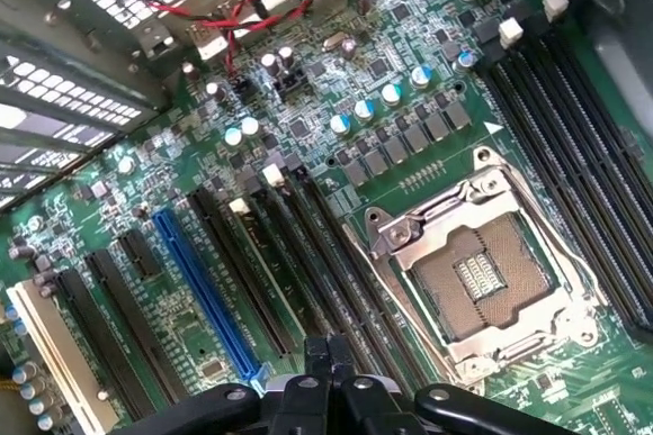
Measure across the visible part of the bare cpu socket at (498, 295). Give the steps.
Physical span ~ 8.3 cm
Edge pixels: (442, 192), (531, 355)
Span in the image = sqrt((531 - 442)**2 + (355 - 192)**2) = 186 px
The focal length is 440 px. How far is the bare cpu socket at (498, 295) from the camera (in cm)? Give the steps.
Depth = focal length * physical span / span in the image = 440 * 8.3 / 186 = 19.6 cm
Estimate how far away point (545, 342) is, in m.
0.195
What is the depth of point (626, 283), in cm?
19.5
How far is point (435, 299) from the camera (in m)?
0.203
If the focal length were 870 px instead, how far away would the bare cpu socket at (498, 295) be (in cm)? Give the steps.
Depth = focal length * physical span / span in the image = 870 * 8.3 / 186 = 38.8 cm
